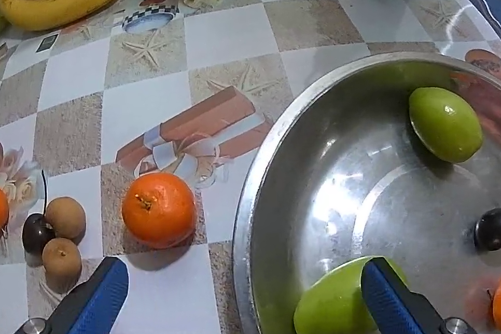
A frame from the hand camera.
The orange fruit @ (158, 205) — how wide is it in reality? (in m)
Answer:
~0.038m.
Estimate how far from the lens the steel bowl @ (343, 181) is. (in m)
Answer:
~0.177m.
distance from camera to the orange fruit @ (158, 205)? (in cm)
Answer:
~15.0cm.
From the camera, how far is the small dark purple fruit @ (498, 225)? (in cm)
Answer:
~13.4cm.
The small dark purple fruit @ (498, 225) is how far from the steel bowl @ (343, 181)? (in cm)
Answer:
~9.9cm.
